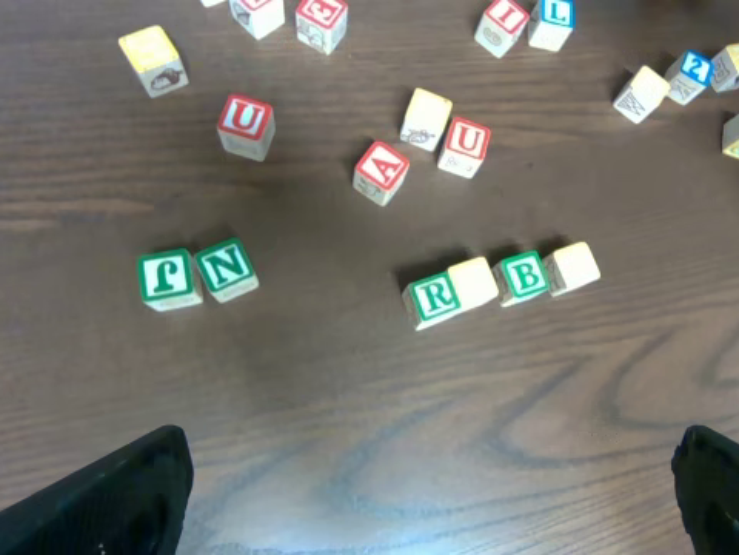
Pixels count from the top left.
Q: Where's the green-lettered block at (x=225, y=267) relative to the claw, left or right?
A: left
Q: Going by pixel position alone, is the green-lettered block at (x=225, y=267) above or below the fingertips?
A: above
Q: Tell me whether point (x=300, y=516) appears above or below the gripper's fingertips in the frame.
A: below
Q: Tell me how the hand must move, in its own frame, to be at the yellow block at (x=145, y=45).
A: 0.195 m to the left, 0.066 m up and 0.306 m forward
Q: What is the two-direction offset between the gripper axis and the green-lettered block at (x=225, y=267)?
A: 0.128 m to the left and 0.061 m down
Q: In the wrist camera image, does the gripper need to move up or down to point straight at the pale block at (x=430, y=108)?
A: up
